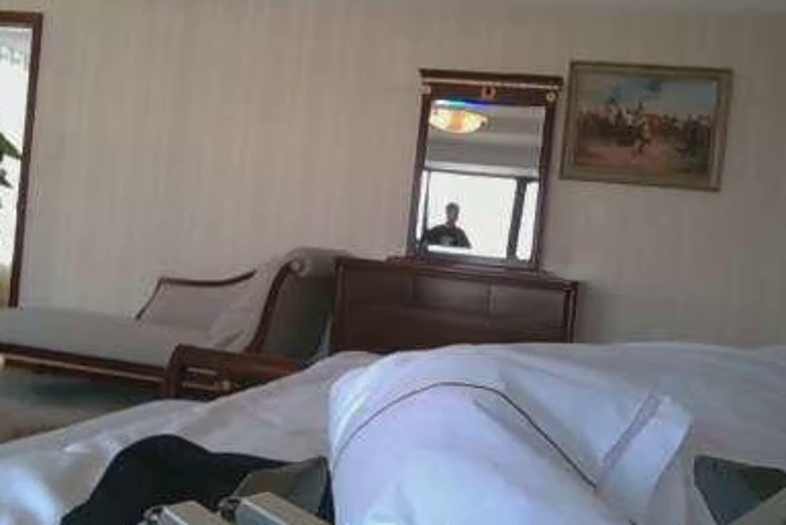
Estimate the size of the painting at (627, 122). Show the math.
Physical span ~ 77.9 cm
Endpoints: (565, 117), (724, 130)
Span in pixels = sqrt((724 - 565)**2 + (130 - 117)**2) = 160 px
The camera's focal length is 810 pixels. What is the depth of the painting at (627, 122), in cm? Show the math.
Depth = focal length * physical span / span in pixels = 810 * 77.9 / 160 = 394.4 cm
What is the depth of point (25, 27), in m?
4.627
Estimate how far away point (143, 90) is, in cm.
450.3
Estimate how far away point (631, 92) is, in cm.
400.7
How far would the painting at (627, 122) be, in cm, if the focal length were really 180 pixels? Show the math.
Depth = focal length * physical span / span in pixels = 180 * 77.9 / 160 = 87.6 cm
